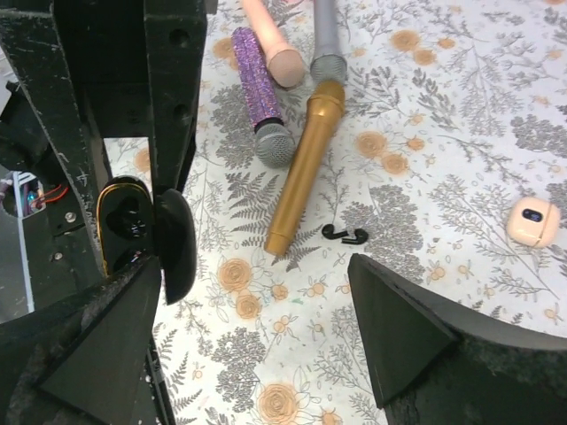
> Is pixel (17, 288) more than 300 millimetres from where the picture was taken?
Yes.
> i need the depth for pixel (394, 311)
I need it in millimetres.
103 millimetres.
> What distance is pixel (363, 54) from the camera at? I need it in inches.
22.1 inches.
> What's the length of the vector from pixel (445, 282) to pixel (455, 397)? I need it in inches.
15.0 inches.
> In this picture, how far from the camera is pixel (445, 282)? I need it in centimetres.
42.5 centimetres.
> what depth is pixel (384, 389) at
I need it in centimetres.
11.3 centimetres.
